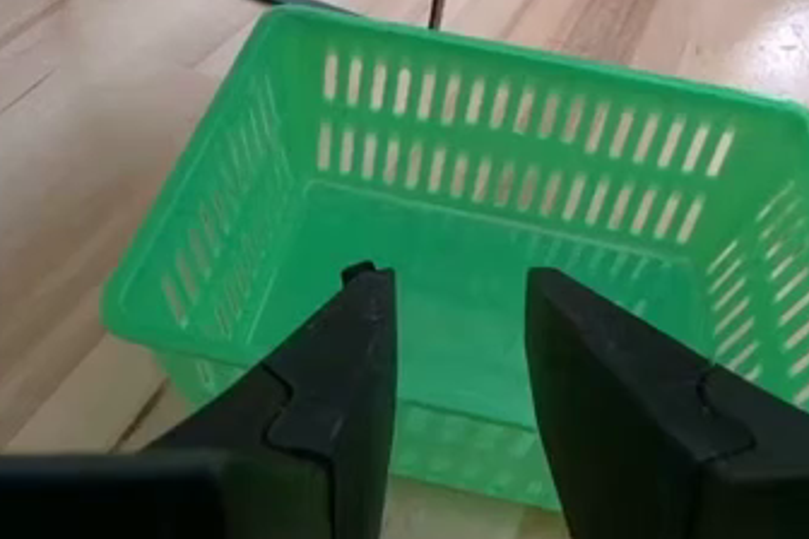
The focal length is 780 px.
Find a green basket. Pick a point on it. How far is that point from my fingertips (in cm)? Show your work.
Where the fingertips would meet: at (466, 310), depth: about 11.0 cm
Green basket: at (444, 155), depth: about 23.7 cm
Forward = object depth - fingertip depth = 23.7 - 11.0 = 12.7 cm
Right of the fingertips: about 0.5 cm
Down from the fingertips: about -2.5 cm
Straight-line distance = sqrt(forward^2 + right^2 + down^2) = sqrt(12.7^2 + 0.5^2 + (-2.5)^2) = 13.0 cm
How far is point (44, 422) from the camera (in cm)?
18.9
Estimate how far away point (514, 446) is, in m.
0.160
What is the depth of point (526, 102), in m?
0.221
